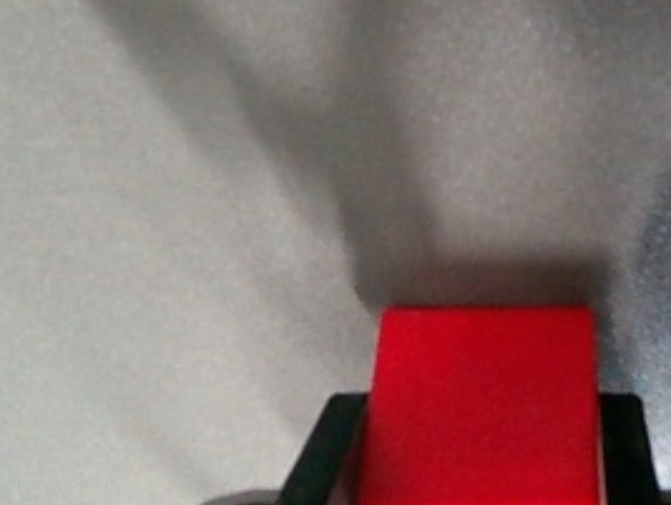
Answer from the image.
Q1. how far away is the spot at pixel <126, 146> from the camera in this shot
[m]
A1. 0.134

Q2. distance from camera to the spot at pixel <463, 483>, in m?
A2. 0.142

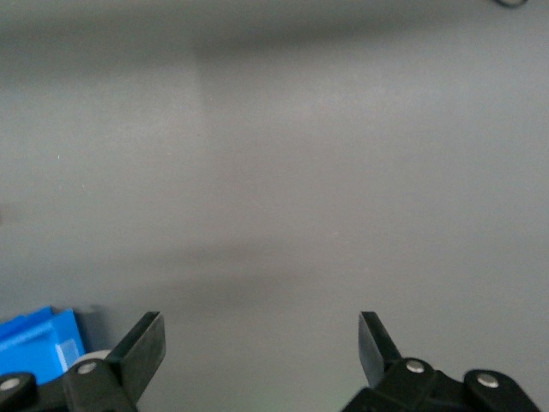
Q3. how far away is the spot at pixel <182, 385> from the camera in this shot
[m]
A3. 0.644

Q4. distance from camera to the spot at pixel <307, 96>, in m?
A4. 0.543

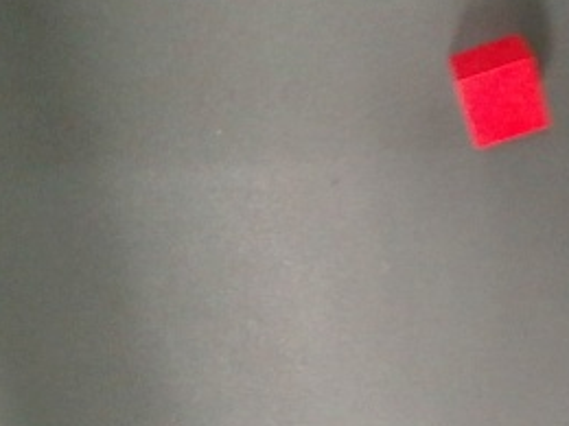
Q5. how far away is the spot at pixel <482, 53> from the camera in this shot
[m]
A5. 0.392

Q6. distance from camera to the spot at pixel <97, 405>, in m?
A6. 0.522

